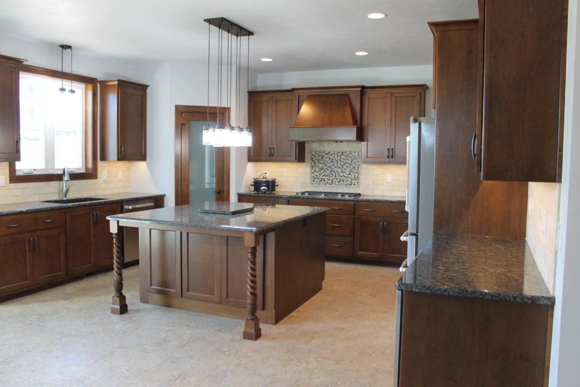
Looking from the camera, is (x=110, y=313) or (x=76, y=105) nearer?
(x=110, y=313)

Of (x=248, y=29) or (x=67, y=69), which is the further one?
(x=67, y=69)

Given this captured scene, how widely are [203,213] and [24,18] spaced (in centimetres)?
244

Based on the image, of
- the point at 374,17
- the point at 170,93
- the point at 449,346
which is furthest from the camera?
the point at 170,93

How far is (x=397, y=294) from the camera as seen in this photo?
217cm

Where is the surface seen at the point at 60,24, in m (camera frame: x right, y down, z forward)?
(-2.22, -1.63, 4.55)

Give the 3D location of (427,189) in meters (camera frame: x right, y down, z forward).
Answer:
(1.13, -0.03, 3.87)

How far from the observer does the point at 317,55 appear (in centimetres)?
582

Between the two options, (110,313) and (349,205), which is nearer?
(110,313)

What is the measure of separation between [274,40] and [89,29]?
6.18ft

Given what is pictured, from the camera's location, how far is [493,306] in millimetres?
1984

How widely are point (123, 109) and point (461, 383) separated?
5.34 metres

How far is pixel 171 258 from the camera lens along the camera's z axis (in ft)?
14.1

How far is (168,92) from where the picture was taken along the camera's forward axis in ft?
20.9

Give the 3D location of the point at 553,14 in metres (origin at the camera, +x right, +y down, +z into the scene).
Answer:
(1.05, -0.71, 1.87)

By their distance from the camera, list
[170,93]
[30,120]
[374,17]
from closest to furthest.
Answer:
[374,17], [30,120], [170,93]

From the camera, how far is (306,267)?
457 cm

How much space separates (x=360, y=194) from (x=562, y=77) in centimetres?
486

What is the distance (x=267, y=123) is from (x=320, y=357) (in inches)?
166

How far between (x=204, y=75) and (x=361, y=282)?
3.49m

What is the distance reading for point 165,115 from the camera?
642 centimetres

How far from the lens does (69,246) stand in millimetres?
5105

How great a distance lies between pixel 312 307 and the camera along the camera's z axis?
14.6 ft
